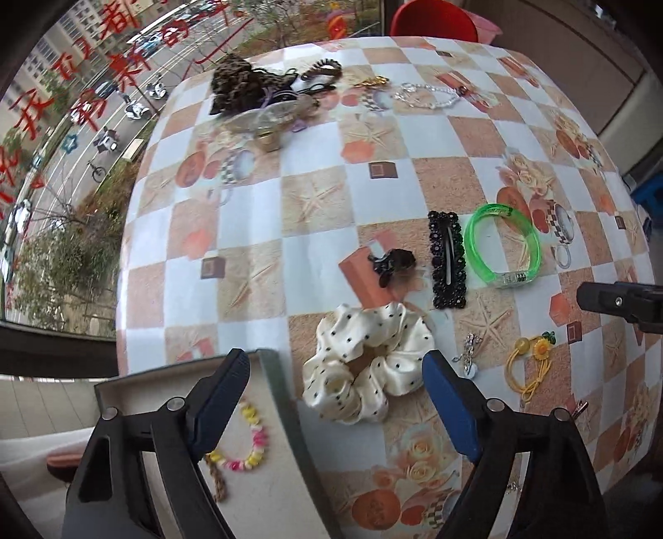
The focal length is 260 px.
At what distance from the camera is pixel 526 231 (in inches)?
7.30

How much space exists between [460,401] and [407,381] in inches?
3.36

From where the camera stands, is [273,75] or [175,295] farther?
[273,75]

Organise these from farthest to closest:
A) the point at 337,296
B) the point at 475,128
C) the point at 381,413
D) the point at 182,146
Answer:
the point at 182,146 → the point at 475,128 → the point at 337,296 → the point at 381,413

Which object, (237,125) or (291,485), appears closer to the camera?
(291,485)

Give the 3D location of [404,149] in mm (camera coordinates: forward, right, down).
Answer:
(222, 70, -132)

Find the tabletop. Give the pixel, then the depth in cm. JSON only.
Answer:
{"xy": [315, 199], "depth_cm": 21.9}

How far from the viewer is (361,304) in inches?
7.65

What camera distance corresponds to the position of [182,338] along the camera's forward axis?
200 mm

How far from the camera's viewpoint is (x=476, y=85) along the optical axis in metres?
0.24

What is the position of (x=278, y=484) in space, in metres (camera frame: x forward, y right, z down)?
(0.162, -0.047, 0.167)

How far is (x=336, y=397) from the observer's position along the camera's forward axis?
0.13m

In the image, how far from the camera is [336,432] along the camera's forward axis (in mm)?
174

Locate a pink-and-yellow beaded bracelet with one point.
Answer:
(249, 435)

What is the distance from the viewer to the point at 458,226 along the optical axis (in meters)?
0.19

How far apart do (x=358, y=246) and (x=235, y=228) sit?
0.371 ft

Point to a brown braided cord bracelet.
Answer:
(220, 483)

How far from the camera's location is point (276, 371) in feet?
0.58

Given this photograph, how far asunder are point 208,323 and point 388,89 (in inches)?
13.05

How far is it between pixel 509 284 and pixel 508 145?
0.18m
